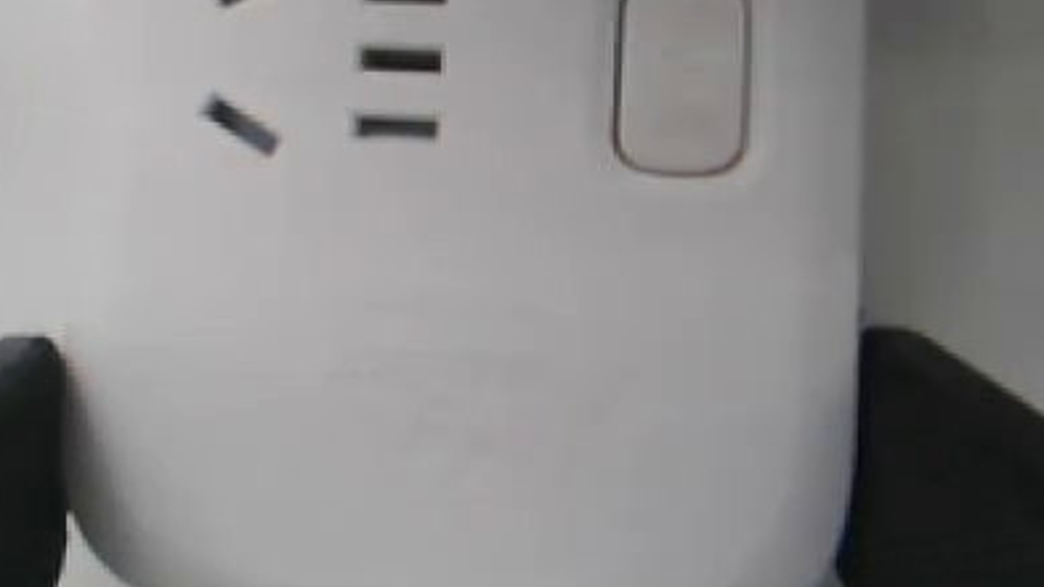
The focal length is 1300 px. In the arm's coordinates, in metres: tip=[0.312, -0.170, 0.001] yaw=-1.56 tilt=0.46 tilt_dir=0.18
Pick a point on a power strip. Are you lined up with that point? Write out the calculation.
Power strip: at (463, 338)
Where the gripper would land: (461, 481)
Offset right in the image ≈ 0.001 m
Offset up in the image ≈ 0.014 m
Image right, in the arm's axes = (cos(yaw), sin(yaw)) = (cos(-1.56), sin(-1.56)) = (0.011, -1.000)
Image up, in the arm's axes = (-sin(yaw), cos(yaw)) = (1.000, 0.011)
Move = offset right × image right + offset up × image up = 0.001 × (0.011, -1.000) + 0.014 × (1.000, 0.011) = (0.014, -0.001) m
Target = tip + move = (0.312, -0.170) + (0.014, -0.001) = (0.326, -0.171) m
Length of the move = √(0.014² + (-0.001)²) = 0.014 m
Lined up (within 0.02 m)? 0.014 < 0.02, so yes
